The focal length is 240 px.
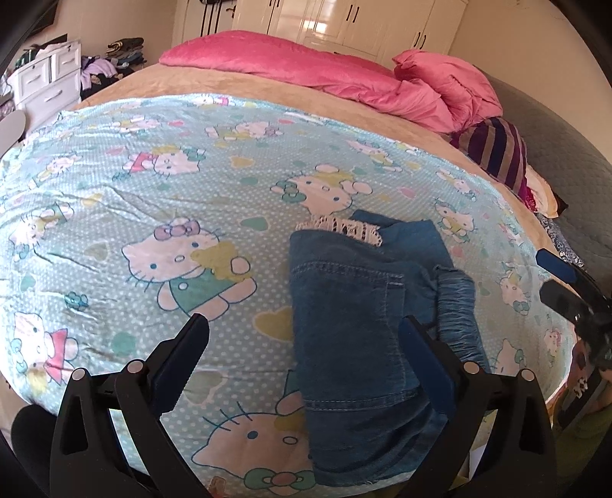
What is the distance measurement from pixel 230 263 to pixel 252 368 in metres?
0.091

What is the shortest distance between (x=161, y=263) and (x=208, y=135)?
0.823 ft

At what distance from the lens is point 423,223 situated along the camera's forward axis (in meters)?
0.255

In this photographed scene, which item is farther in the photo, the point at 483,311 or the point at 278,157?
the point at 278,157

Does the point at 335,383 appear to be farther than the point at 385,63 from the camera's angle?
No

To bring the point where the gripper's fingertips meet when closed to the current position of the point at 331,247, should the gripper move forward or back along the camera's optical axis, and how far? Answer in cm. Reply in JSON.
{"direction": "forward", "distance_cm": 4.9}

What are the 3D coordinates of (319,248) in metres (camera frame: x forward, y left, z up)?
(0.180, -0.012, 0.003)

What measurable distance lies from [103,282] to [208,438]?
0.151m

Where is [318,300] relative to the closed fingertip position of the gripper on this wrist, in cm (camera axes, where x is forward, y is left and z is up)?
(2.4, -1.0, 0.2)

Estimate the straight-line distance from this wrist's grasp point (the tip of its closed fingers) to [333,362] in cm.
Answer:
3.8

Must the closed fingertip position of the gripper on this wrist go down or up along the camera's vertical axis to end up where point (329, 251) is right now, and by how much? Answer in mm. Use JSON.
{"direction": "up", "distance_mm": 36}

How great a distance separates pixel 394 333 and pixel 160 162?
331 mm

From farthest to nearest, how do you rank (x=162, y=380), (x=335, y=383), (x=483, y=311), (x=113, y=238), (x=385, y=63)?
1. (x=385, y=63)
2. (x=483, y=311)
3. (x=113, y=238)
4. (x=335, y=383)
5. (x=162, y=380)

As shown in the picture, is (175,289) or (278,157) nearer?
(175,289)

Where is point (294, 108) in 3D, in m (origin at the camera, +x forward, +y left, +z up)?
(0.472, 0.021, 0.332)

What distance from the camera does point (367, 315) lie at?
15.0 centimetres

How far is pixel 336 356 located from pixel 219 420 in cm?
8.9

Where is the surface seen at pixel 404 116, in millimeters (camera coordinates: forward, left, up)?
(716, -376, 509)

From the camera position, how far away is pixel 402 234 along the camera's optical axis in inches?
9.32

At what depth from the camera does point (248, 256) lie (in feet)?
0.675

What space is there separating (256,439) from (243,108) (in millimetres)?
542

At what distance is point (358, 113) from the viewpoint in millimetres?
598

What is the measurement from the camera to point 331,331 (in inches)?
5.65

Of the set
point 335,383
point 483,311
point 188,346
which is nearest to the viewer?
point 188,346

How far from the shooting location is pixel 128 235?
18.4 cm

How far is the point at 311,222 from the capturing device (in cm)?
21.6

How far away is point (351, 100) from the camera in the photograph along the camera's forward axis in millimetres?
701
